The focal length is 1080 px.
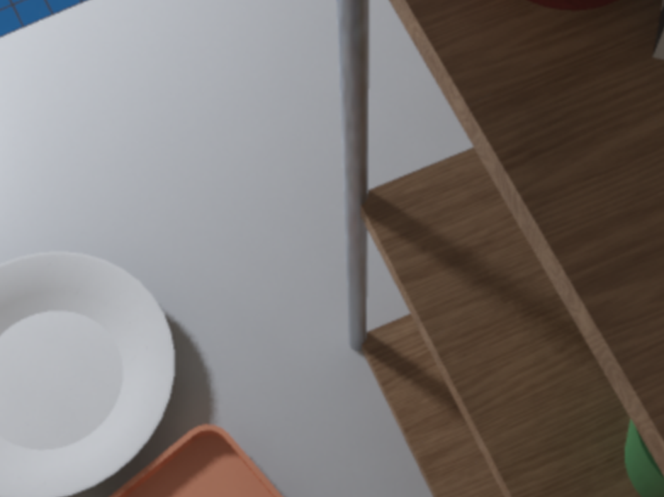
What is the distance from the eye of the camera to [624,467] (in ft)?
1.760

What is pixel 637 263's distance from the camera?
0.340m

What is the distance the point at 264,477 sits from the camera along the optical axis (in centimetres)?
76.4

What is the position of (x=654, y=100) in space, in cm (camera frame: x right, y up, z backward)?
(10.8, 4.9, -36.5)

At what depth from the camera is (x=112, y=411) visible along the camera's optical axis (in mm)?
799

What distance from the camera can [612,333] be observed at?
330 millimetres

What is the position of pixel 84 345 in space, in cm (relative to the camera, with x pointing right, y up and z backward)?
(-18.9, -7.4, -82.2)

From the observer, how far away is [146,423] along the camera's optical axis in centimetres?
77.8

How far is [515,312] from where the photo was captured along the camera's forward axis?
22.56 inches

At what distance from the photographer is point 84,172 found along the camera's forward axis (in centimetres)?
89.2
